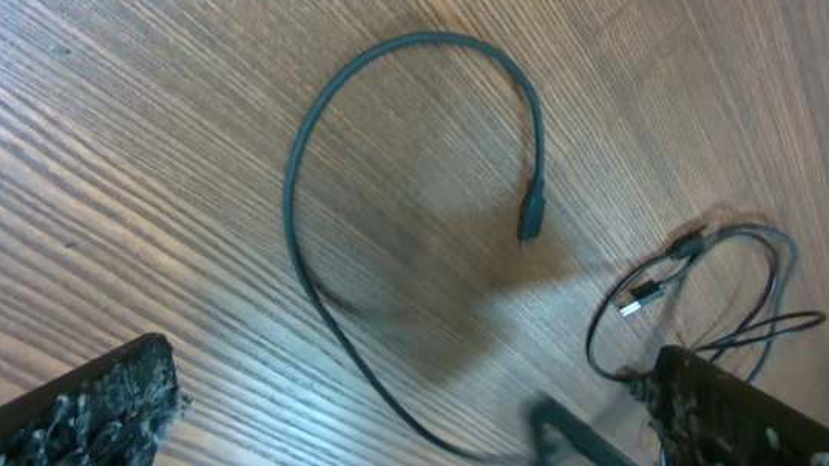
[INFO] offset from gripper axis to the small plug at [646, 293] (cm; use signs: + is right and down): (15.0, 13.5)
